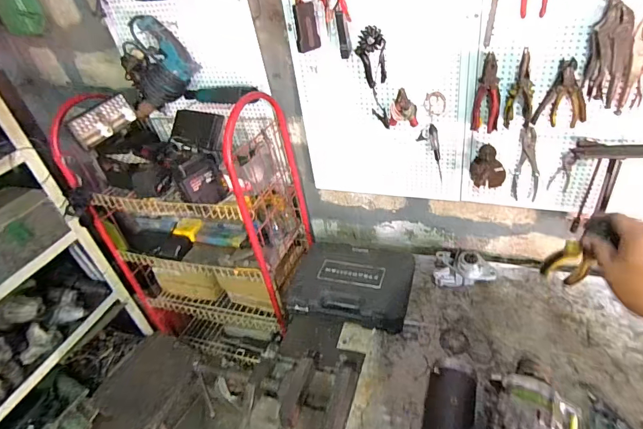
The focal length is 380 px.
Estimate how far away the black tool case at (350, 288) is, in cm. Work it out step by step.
Edges: (293, 272), (410, 295)
Physical size: about 38.9 cm
Size in pixels = sqrt((410 - 293)^2 + (295 - 272)^2) = 119 px
Distance = focal length * physical size / size in pixels = 380 * 38.9 / 119 = 124.2 cm
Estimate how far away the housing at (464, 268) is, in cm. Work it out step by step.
Edges: (432, 278), (496, 272)
Physical size: about 21.5 cm
Size in pixels = sqrt((496 - 432)^2 + (278 - 272)^2) = 64 px
Distance = focal length * physical size / size in pixels = 380 * 21.5 / 64 = 127.7 cm
